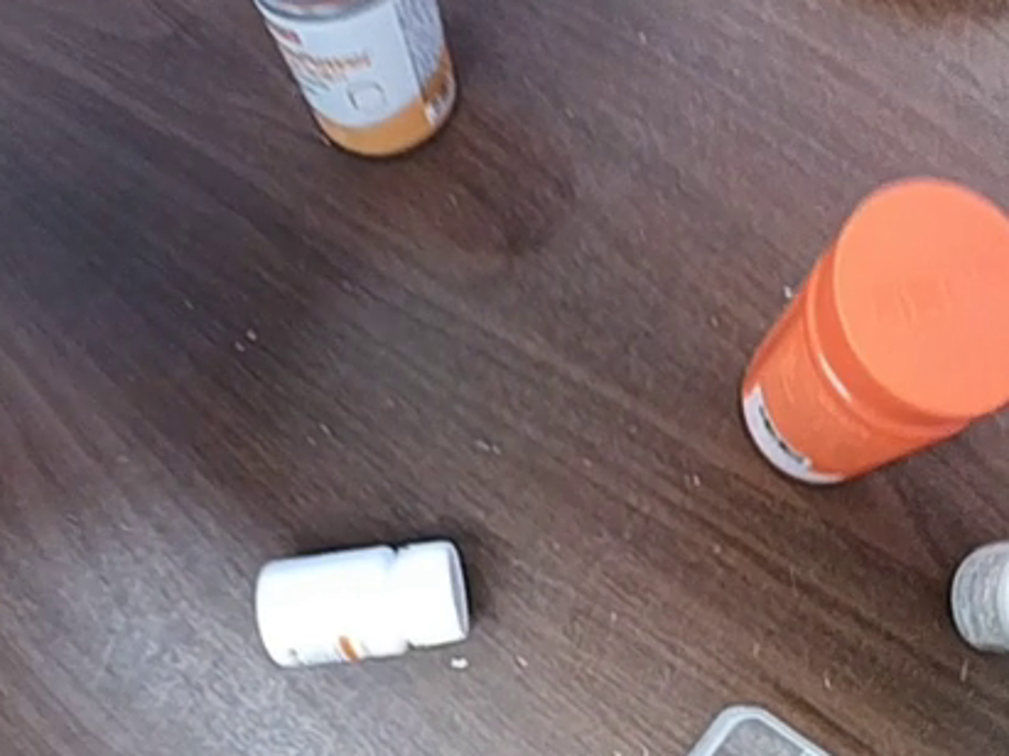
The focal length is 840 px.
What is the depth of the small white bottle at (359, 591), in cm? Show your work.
Physical size ~ 3.3 cm
Opposite edges: (355, 548), (367, 658)
Apparent size = sqrt((367 - 355)**2 + (658 - 548)**2) = 111 px
Distance = focal length * physical size / apparent size = 840 * 3.3 / 111 = 25.0 cm
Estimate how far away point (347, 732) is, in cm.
25.0
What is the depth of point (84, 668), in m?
0.271
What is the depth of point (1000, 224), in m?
0.147
